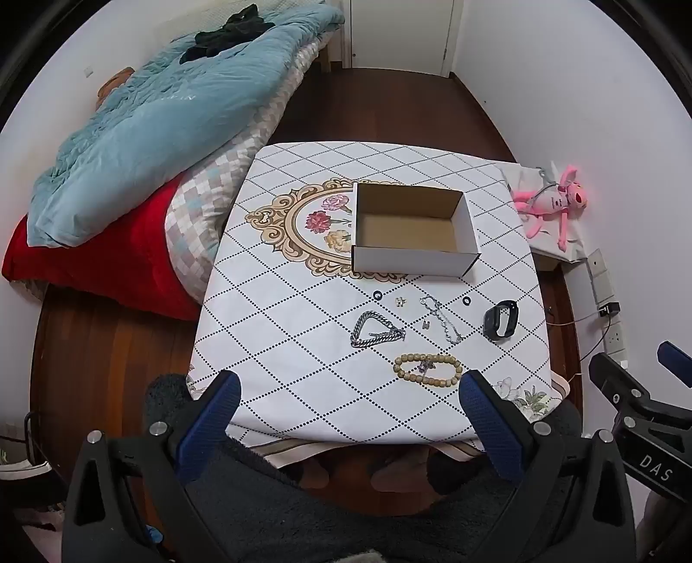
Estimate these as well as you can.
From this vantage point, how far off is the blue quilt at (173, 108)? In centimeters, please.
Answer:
36.2
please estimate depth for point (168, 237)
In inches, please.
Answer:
16.1
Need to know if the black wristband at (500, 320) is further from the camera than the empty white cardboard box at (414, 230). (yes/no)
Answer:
no
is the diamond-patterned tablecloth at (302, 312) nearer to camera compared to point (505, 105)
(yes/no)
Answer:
yes
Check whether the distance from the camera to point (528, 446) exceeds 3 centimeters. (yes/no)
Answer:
yes
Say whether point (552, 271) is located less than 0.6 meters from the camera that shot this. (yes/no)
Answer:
no
